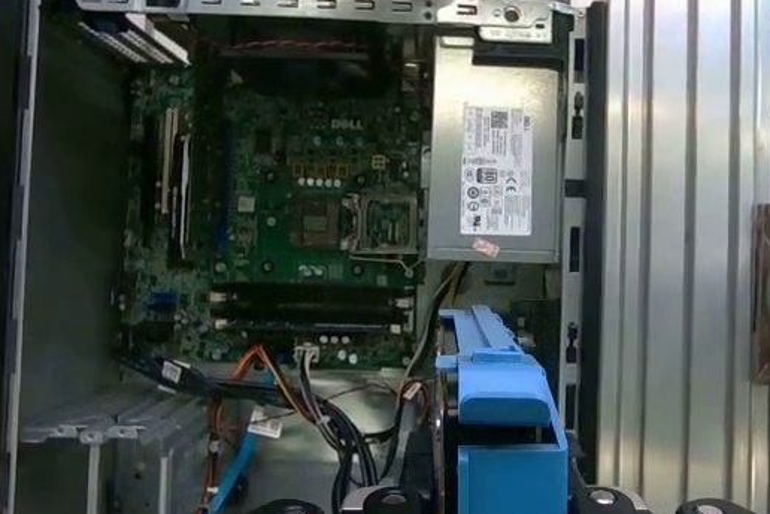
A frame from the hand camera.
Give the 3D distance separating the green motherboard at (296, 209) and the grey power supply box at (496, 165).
It comes to 8.1 inches.

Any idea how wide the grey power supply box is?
Approximately 3.1 inches.

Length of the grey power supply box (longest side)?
around 4.7 inches

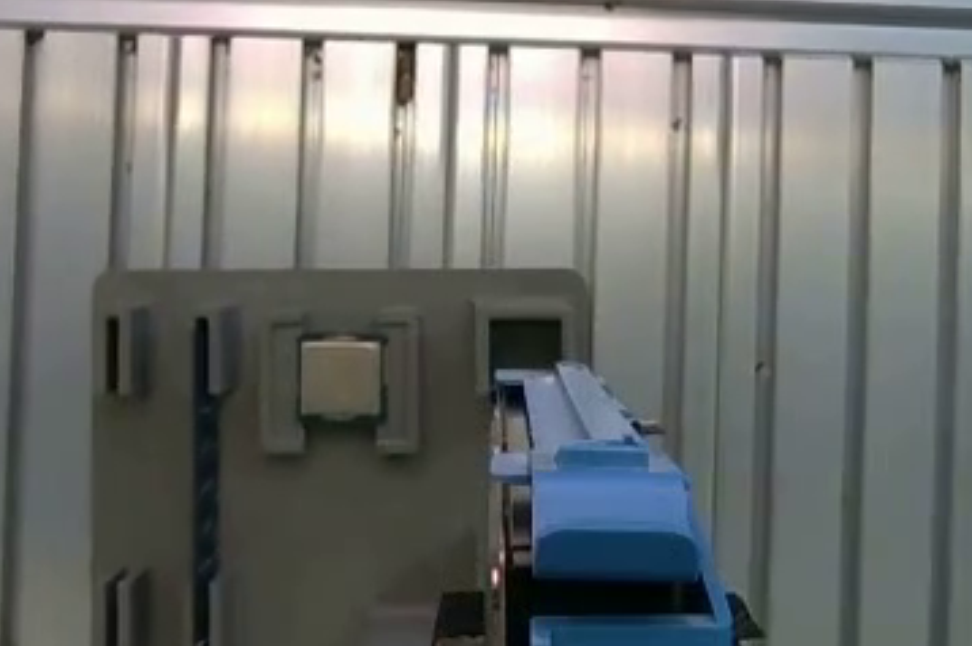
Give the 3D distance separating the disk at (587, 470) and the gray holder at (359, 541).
It comes to 13.6 inches.

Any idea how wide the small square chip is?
Approximately 1.3 inches.

